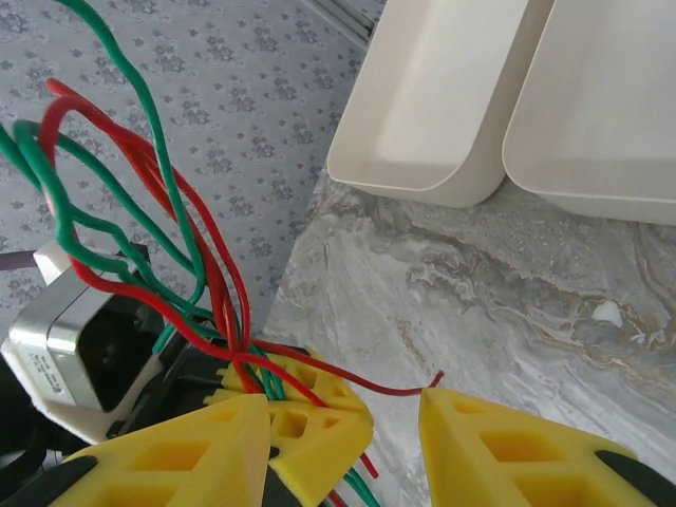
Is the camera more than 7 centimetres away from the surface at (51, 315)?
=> Yes
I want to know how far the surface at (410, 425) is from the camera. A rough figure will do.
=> It's roughly 43 centimetres from the lens.
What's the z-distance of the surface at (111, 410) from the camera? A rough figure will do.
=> That's 15 centimetres.
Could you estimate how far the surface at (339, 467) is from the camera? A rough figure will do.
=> The depth is 16 centimetres.
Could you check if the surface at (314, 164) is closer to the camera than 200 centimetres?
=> Yes
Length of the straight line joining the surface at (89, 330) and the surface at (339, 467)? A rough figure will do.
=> roughly 10 centimetres
